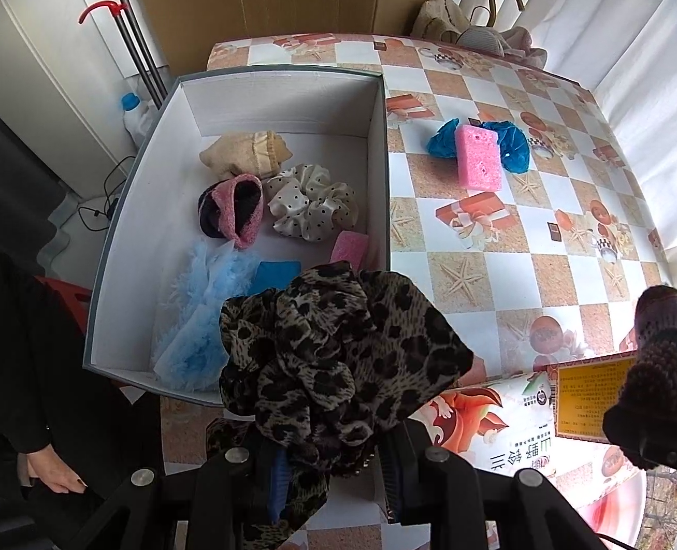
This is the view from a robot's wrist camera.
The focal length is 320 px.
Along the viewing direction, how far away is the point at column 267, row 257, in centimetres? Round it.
The point at column 267, row 257 sits about 29 cm away.
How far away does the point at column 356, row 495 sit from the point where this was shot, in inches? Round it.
Close to 9 in.
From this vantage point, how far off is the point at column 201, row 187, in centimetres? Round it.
The point at column 201, row 187 sits about 31 cm away.
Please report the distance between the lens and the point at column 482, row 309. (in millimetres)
Depth: 291 mm.
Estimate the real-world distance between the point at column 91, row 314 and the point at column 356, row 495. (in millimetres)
Looks like 256 mm.
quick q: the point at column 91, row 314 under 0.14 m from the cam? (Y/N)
N
